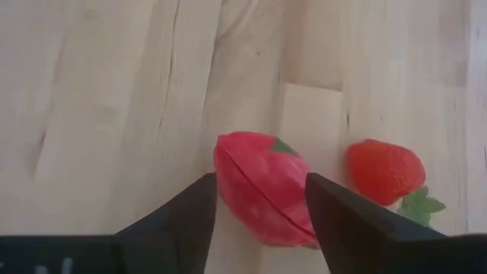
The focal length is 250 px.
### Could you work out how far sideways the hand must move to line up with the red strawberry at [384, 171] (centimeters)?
6.7 centimeters right, approximately.

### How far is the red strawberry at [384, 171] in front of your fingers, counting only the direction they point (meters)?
0.023 meters or so.

